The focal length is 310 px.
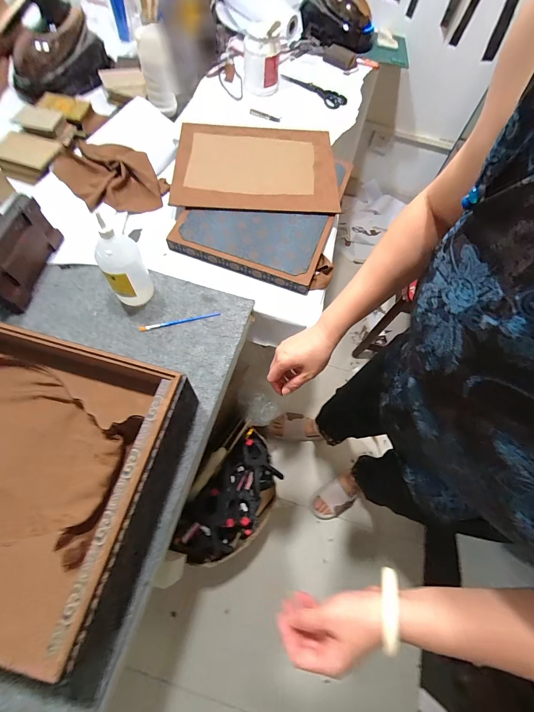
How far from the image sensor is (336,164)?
2.823 feet

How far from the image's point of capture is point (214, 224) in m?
0.74

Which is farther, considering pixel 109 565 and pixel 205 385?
pixel 205 385

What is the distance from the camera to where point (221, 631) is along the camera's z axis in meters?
1.04

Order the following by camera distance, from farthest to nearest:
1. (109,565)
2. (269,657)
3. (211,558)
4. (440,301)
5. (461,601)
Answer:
(269,657) → (211,558) → (109,565) → (461,601) → (440,301)

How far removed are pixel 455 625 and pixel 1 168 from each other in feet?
4.11

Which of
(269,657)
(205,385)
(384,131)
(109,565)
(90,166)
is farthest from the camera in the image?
(384,131)

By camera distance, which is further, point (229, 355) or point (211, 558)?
point (211, 558)

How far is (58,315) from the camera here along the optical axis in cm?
63.6

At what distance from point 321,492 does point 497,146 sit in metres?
1.22

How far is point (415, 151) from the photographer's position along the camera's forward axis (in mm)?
1895

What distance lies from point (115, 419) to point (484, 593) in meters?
0.50

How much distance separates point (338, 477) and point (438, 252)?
44.81 inches

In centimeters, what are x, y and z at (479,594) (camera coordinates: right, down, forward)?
(22.1, 24.9, 31.9)

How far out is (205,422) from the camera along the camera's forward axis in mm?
556

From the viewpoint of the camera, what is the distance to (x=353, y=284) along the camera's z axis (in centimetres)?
44.3

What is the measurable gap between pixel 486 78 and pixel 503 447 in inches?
94.01

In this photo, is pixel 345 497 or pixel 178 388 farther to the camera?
pixel 345 497

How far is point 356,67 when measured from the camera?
1.21 meters

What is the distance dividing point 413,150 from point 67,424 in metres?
2.32

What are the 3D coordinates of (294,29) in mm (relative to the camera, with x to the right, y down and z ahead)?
(118, -1403, 1314)

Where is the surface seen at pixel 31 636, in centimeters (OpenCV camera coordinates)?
(-25.9, 30.8, 33.6)

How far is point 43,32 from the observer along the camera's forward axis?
992 millimetres
